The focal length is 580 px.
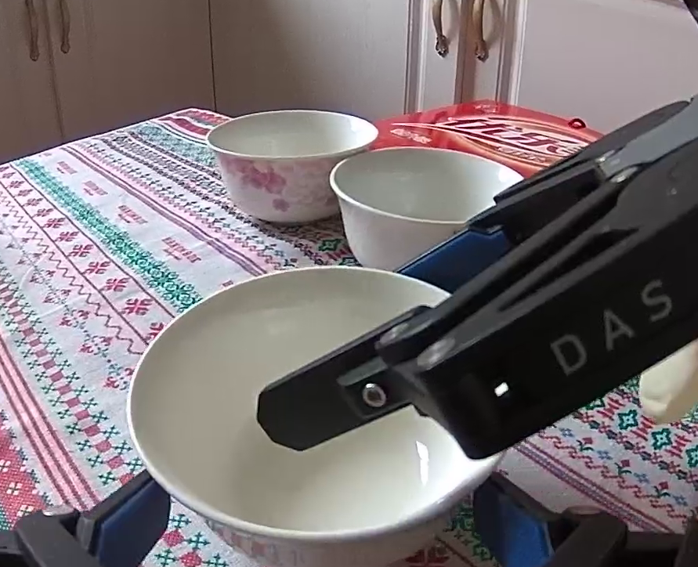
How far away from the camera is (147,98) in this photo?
1.151m

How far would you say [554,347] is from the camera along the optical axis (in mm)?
86

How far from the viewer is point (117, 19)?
1.016 meters

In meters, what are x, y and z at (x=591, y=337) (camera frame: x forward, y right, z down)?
(0.084, 0.037, 0.008)

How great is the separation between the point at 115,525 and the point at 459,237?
13.9cm

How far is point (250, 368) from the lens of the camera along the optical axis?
0.617ft

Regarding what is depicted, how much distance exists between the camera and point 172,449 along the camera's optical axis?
0.151 meters

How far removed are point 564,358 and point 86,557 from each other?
0.265ft

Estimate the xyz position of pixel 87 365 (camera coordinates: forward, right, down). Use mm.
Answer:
(253, -123, 37)

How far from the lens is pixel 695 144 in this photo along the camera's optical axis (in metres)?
0.105

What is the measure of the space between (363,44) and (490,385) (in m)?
0.951

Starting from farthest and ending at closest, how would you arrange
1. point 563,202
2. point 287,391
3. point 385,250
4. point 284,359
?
point 385,250 > point 284,359 > point 563,202 > point 287,391

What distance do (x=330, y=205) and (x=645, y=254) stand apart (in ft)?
0.948

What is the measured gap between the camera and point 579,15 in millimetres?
685

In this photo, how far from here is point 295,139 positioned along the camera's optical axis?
0.416m

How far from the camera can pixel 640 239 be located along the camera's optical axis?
8.0 centimetres

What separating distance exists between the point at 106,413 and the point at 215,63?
1.169 m

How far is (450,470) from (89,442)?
144 millimetres

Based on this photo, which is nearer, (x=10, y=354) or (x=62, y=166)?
(x=10, y=354)

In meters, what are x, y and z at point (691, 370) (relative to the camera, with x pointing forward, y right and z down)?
(0.128, 0.086, 0.020)

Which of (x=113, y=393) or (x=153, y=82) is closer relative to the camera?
(x=113, y=393)

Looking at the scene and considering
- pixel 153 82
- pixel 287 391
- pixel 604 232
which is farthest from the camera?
pixel 153 82

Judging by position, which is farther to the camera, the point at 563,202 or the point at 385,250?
the point at 385,250
